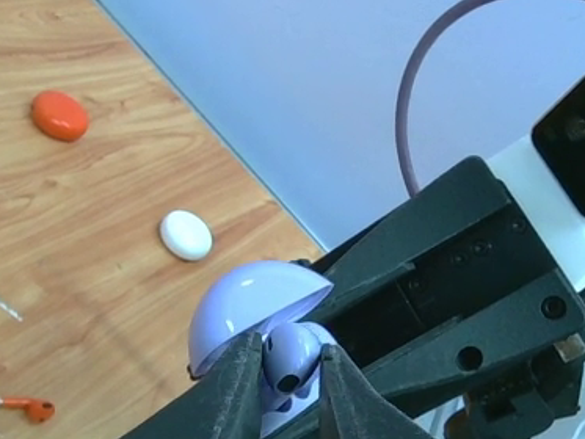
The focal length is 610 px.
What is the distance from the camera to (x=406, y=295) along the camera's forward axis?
22.5 centimetres

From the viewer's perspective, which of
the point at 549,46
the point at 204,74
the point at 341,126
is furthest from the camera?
the point at 204,74

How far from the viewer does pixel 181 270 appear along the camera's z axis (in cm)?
53.9

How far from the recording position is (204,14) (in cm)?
80.5

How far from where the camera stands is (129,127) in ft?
2.06

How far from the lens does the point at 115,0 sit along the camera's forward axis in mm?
848

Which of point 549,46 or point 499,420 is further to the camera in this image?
point 549,46

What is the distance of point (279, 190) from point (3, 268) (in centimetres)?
46.2

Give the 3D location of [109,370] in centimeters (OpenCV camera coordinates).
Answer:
(-12.8, 10.6, 41.9)

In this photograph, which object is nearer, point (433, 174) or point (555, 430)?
point (555, 430)

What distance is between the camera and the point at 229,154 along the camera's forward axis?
730mm

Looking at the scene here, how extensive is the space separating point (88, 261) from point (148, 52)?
1.511 feet

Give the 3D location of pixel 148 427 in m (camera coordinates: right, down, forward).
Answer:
(-0.021, 0.031, 0.088)

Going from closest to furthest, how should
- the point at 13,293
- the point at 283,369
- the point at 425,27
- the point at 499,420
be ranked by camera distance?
1. the point at 283,369
2. the point at 499,420
3. the point at 13,293
4. the point at 425,27

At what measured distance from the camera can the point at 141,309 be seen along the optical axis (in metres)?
0.48

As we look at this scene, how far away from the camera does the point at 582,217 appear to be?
0.22 m

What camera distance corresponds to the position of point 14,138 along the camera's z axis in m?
0.51

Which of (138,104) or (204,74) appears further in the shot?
(204,74)

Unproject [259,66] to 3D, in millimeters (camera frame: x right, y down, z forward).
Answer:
(-42, -192, 797)

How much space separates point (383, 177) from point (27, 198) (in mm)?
440

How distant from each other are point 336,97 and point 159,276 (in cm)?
36.3

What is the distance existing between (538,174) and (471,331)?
0.224 ft

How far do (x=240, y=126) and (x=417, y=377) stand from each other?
2.219ft
